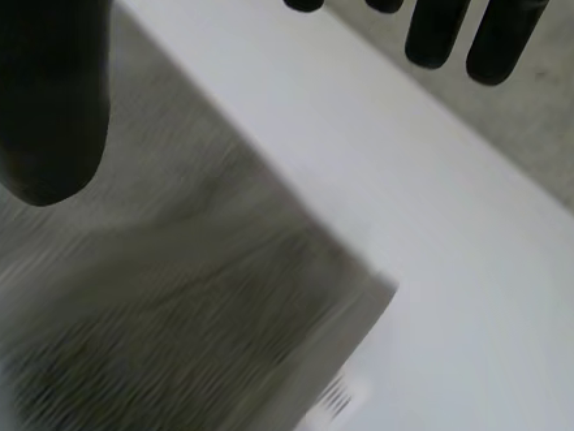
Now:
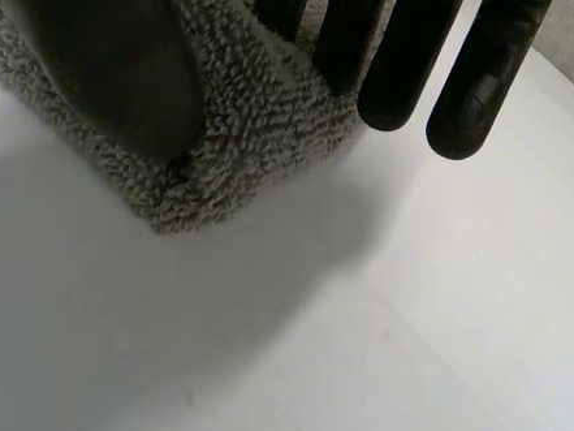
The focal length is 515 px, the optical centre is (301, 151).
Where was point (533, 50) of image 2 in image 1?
[392, 66]
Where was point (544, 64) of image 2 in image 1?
[400, 80]
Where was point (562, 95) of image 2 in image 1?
[410, 109]
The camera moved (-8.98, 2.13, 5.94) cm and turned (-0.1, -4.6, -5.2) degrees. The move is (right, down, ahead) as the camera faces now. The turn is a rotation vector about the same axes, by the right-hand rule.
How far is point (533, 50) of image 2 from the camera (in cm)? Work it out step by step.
Match in image 1: (392, 66)
Lens distortion: small
Without the rotation = (392, 66) rotated by (0.1, 4.6, 5.2) degrees = (443, 74)
Parallax in x = 443 − 533 = -90 px
Pixels from centre = 443 − 301 = 142 px
Depth = (focal length × move right − pixels from centre × move ahead) / parallax = (515 × (-8.98) − 142 × 5.94) / (-90) = (-4624.7 − 843.48) / (-90) = -5468.18 / (-90) = 60.8 cm
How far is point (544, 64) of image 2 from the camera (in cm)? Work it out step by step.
Match in image 1: (400, 80)
Lens distortion: small
Without the rotation = (400, 80) rotated by (0.1, 4.6, 5.2) degrees = (450, 89)
Parallax in x = 450 − 544 = -94 px
Pixels from centre = 450 − 301 = 149 px
Depth = (focal length × move right − pixels from centre × move ahead) / parallax = (515 × (-8.98) − 149 × 5.94) / (-94) = (-4624.7 − 885.06) / (-94) = -5509.76 / (-94) = 58.6 cm
